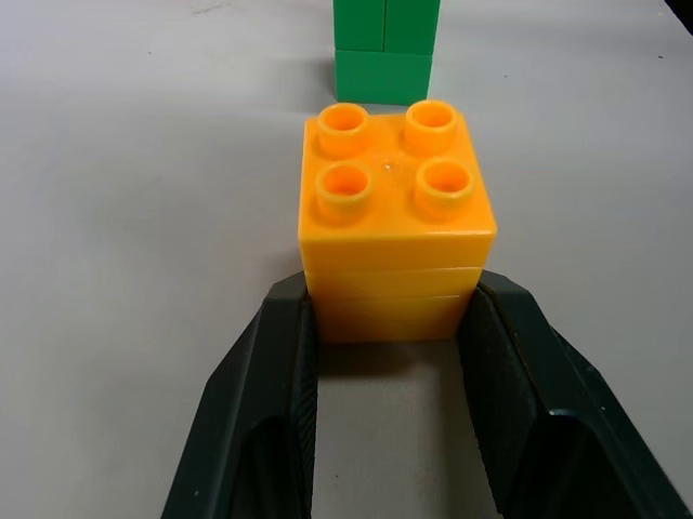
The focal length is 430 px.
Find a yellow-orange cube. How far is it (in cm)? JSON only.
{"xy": [395, 216], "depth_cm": 7.4}
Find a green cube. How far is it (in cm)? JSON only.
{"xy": [387, 49], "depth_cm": 14.1}
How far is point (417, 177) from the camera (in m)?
0.074
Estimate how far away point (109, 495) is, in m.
0.084
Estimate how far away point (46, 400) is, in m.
0.096
